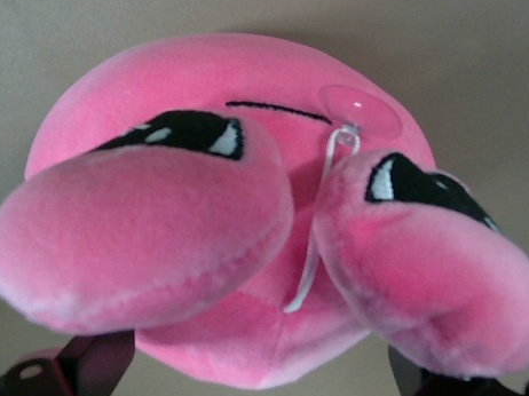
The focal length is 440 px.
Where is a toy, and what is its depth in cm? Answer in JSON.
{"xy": [174, 215], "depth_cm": 8.4}
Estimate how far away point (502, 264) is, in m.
0.10
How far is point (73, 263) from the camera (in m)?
0.08
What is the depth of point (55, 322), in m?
0.08
